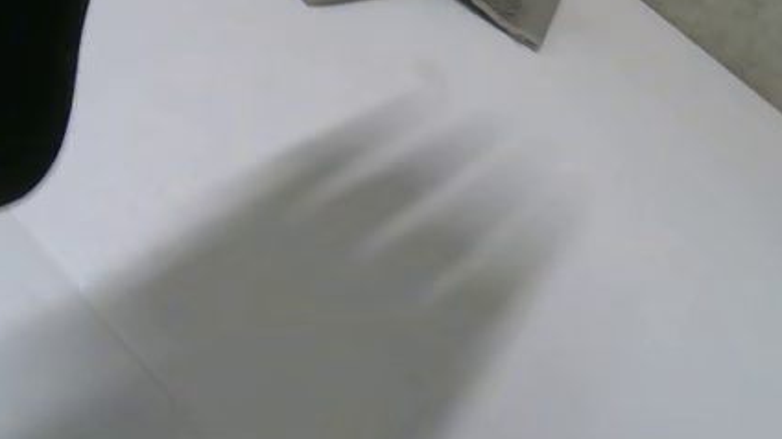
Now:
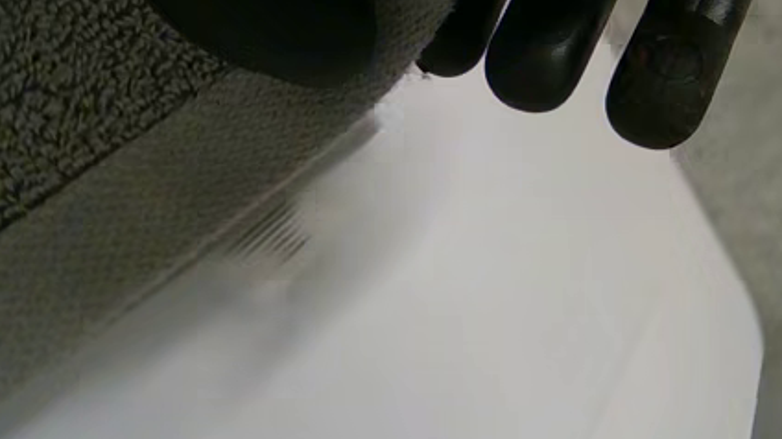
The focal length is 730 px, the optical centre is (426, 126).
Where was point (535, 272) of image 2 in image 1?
out of view
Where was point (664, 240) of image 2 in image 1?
out of view
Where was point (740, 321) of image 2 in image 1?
out of view
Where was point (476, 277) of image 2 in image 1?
out of view
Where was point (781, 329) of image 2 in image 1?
out of view
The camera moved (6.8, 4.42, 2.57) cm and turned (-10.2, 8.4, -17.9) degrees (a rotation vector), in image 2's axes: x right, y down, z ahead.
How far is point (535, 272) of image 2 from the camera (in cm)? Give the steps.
Match in image 1: out of view, so can't triangulate
Depth ≈ 34.8 cm
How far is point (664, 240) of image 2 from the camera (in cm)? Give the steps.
Match in image 1: out of view, so can't triangulate
Depth ≈ 50.0 cm
